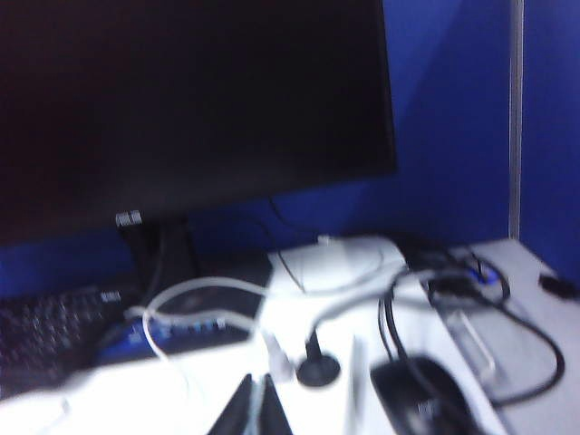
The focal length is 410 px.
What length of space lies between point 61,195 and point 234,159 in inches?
7.82

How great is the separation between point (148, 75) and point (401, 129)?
0.348 meters

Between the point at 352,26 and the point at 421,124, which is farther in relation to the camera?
the point at 421,124

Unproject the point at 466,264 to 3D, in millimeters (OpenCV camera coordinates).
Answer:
(239, 67, 577)

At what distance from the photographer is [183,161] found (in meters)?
0.448

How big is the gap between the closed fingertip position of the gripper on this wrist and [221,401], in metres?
0.333

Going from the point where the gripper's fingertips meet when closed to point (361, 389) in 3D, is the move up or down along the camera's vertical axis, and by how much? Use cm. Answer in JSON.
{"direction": "down", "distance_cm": 11.9}

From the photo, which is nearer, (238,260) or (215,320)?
(215,320)

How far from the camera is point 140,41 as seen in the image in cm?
39.7

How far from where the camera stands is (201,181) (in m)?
0.459

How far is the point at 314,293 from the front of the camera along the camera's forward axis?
52.8 cm

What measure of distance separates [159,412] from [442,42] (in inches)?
21.61

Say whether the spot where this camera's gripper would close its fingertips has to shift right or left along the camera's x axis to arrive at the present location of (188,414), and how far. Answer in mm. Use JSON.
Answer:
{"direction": "left", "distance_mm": 90}

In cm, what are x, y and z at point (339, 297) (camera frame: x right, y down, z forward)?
(5.5, 10.1, 51.0)

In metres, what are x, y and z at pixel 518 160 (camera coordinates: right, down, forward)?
(0.326, -0.081, 0.604)

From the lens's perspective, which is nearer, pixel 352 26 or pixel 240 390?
pixel 240 390

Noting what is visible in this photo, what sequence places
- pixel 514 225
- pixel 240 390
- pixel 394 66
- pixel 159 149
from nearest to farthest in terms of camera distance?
pixel 240 390, pixel 159 149, pixel 394 66, pixel 514 225

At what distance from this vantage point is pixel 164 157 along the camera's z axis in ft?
1.460

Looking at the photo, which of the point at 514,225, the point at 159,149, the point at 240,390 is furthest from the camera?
the point at 514,225

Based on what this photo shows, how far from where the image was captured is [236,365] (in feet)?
1.423

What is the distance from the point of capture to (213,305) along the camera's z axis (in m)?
0.523

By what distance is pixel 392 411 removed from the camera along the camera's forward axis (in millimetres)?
322

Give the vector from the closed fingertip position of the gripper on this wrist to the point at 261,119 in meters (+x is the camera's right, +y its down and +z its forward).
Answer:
(-0.026, -0.139, 0.336)

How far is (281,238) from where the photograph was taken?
0.652 meters

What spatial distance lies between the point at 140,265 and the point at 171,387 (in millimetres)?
186

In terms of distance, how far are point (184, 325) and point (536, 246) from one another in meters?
0.502

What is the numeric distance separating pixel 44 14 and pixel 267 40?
0.207 meters
